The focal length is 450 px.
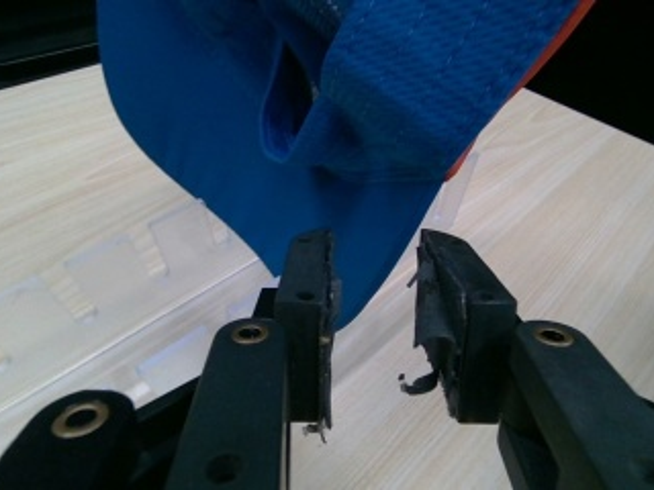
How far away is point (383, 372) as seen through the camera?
0.242 metres

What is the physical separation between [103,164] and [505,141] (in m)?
0.346

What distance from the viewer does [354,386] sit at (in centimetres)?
23.6

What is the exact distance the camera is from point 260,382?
0.203 feet

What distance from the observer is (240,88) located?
0.571 ft

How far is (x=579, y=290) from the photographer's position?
0.289 m

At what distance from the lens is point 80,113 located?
39.3 centimetres

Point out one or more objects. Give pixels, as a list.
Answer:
- blue cloth (366, 154)

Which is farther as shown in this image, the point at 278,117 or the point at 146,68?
the point at 146,68

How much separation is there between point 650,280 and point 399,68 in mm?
309

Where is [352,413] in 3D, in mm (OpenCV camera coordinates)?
(13, 86, 227)

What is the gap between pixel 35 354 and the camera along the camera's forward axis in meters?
0.221

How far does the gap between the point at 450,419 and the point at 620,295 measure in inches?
6.14

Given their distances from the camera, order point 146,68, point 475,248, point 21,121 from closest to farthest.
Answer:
point 146,68
point 475,248
point 21,121

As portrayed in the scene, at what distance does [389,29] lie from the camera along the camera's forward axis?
78 millimetres

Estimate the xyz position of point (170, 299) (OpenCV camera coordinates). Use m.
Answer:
(-0.091, 0.032, 0.262)

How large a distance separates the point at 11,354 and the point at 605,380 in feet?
0.805

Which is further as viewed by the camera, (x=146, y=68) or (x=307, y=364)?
(x=146, y=68)
